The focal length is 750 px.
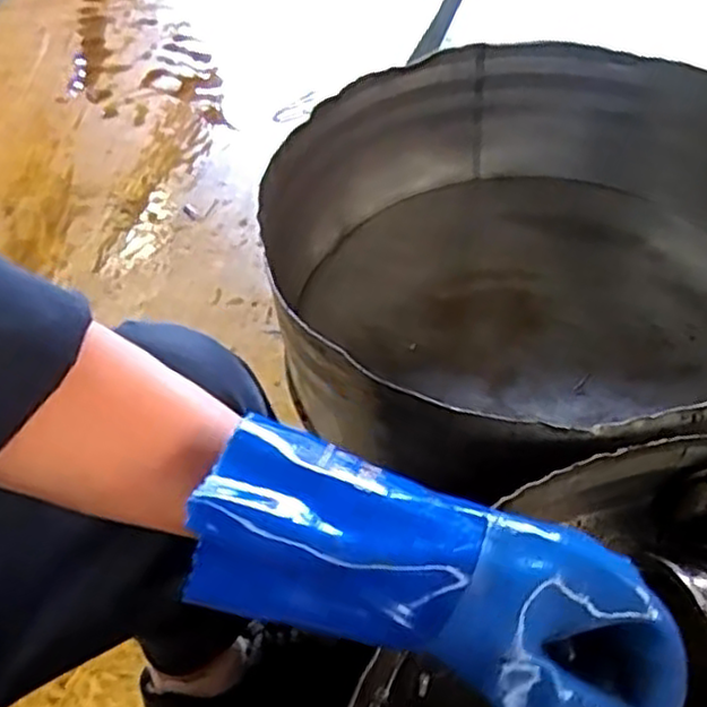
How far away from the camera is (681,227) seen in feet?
3.115

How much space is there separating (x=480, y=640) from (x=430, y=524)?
0.055 m

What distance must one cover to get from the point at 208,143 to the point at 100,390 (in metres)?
1.243

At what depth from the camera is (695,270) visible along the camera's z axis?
2.931 ft

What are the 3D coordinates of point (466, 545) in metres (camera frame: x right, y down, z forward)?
(0.052, 0.087, 0.331)

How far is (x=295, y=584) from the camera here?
13.10 inches

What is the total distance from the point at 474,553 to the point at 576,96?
78.9 centimetres

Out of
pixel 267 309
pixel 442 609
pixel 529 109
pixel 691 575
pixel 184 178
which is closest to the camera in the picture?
pixel 442 609

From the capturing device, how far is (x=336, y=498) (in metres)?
0.336

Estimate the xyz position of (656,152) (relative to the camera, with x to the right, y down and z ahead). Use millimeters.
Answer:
(395, -261, 948)

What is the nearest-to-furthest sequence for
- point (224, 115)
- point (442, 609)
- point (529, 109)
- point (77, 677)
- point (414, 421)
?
1. point (442, 609)
2. point (414, 421)
3. point (77, 677)
4. point (529, 109)
5. point (224, 115)

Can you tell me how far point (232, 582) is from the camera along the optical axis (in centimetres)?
34.2

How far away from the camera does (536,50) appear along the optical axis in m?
0.923

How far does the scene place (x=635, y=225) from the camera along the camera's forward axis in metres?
0.976

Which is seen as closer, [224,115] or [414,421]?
[414,421]

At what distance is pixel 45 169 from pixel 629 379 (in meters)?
1.103

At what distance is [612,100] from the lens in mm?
940

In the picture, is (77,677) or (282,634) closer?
(282,634)

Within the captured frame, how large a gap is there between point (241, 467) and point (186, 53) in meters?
1.595

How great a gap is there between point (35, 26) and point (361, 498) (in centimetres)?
176.7

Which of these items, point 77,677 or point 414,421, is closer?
point 414,421

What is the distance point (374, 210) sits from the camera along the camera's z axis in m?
1.039

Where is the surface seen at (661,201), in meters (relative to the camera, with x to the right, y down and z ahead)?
(0.412, -0.202, 0.971)
